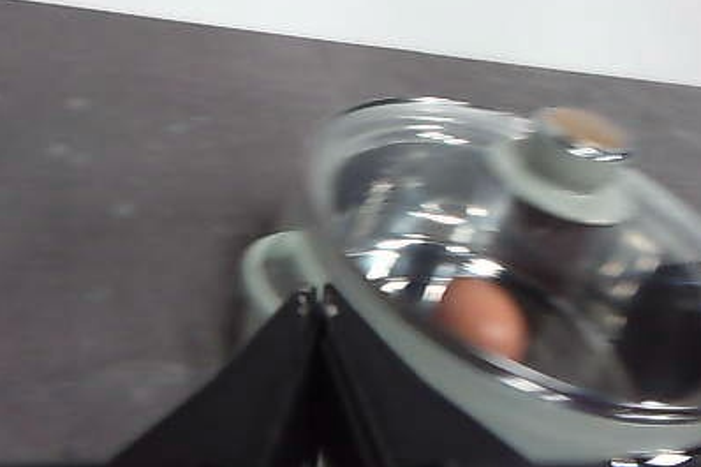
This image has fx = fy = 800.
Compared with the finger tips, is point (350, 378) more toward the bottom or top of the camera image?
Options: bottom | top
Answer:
bottom
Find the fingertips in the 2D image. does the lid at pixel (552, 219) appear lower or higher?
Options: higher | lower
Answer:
higher
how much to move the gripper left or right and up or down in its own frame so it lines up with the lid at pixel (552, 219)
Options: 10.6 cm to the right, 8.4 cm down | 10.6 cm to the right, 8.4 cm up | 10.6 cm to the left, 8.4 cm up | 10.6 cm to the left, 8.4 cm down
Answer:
10.6 cm to the right, 8.4 cm down
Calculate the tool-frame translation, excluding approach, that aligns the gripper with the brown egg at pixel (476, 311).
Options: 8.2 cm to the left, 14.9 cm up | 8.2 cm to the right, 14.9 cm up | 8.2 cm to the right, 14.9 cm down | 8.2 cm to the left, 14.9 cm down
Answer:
8.2 cm to the right, 14.9 cm down
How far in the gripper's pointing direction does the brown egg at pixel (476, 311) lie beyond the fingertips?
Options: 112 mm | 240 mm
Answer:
240 mm
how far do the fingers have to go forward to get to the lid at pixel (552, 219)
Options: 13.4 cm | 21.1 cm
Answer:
21.1 cm
